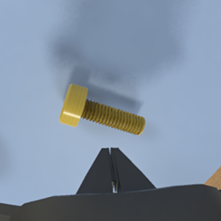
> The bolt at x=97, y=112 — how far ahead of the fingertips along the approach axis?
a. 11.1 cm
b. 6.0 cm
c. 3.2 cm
c
